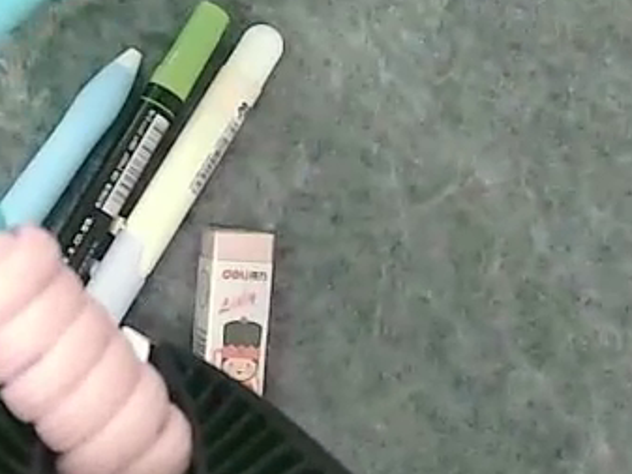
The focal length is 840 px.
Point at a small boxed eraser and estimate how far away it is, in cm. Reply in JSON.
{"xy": [235, 304], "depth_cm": 21.5}
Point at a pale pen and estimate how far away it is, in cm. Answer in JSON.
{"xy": [207, 139], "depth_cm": 21.2}
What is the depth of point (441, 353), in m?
0.23
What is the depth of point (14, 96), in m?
0.21
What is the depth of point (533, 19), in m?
0.24
